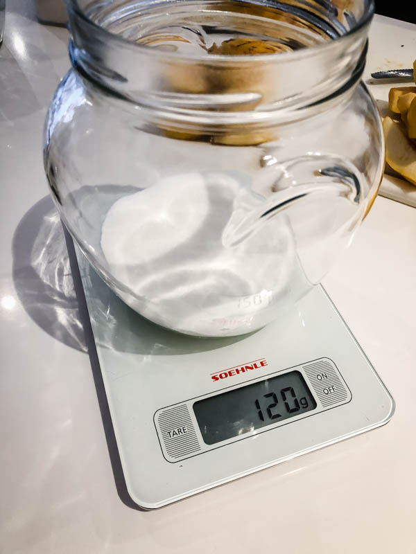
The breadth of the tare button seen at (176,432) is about 1.9 centimetres.
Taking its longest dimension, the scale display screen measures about 6.2 centimetres.
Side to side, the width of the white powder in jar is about 10.4 centimetres.
